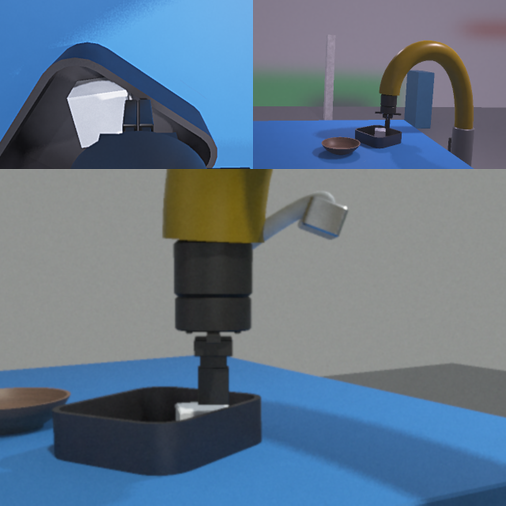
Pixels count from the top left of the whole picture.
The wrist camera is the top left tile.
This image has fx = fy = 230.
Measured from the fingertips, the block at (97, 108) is 3 cm away.
